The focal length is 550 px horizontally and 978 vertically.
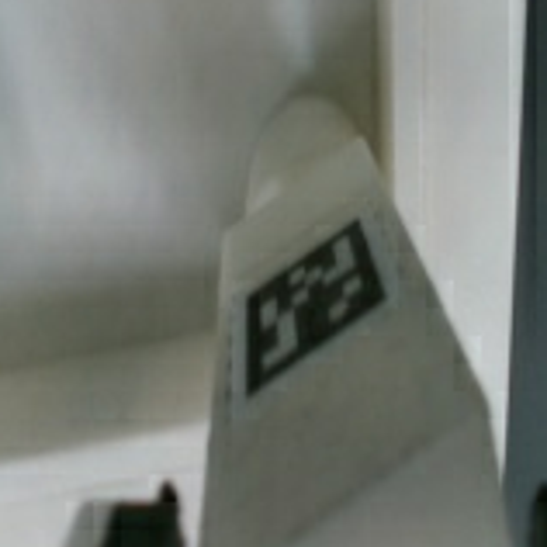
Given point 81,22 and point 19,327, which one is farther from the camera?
point 19,327

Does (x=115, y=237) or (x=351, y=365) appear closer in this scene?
(x=351, y=365)

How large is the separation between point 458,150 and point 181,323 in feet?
0.270

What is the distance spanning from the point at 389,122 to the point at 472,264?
0.027 metres

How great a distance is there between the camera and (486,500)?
61 millimetres

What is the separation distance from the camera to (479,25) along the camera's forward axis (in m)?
0.109

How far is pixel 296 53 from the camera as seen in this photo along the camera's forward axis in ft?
0.457

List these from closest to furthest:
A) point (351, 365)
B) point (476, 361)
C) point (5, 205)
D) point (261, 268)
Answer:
1. point (351, 365)
2. point (261, 268)
3. point (476, 361)
4. point (5, 205)

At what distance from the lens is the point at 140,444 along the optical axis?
5.41 inches

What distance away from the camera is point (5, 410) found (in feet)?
0.499

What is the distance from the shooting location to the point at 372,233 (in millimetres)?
92

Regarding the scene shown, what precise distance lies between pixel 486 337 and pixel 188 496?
0.252 ft

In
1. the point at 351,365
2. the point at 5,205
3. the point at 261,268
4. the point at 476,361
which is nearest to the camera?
the point at 351,365

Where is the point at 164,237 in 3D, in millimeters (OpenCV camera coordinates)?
(-30, -6, 153)

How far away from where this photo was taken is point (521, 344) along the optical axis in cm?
16.3

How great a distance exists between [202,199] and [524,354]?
0.101 metres

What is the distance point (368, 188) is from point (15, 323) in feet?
0.352

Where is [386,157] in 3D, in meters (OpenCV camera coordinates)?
(0.027, -0.016, 0.129)

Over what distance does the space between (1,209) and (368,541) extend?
12.4 cm

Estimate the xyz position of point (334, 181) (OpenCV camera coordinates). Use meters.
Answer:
(0.012, -0.011, 0.110)

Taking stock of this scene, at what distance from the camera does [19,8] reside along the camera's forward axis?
0.138m

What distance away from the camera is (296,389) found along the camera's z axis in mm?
77
